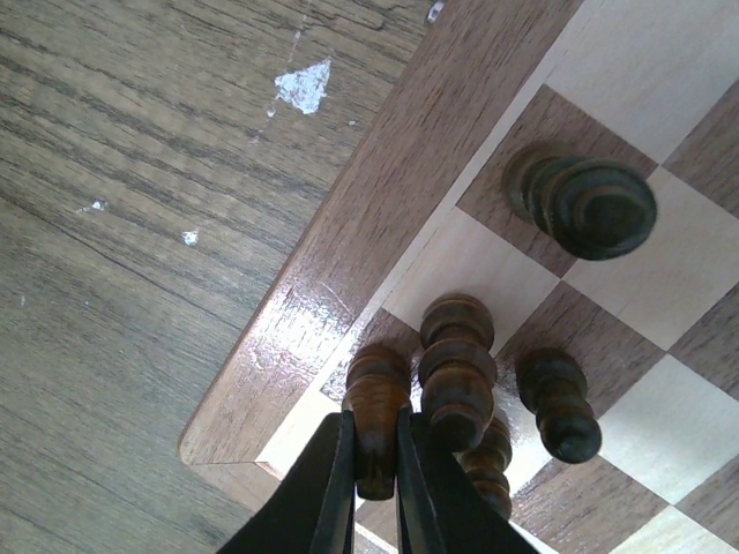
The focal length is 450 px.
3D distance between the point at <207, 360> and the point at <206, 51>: 9.9 cm
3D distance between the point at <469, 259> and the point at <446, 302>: 1.2 cm
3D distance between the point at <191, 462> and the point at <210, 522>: 5.8 cm
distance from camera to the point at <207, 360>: 15.7 cm
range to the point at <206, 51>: 12.7 cm
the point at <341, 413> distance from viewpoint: 8.8 cm
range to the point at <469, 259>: 10.6 cm
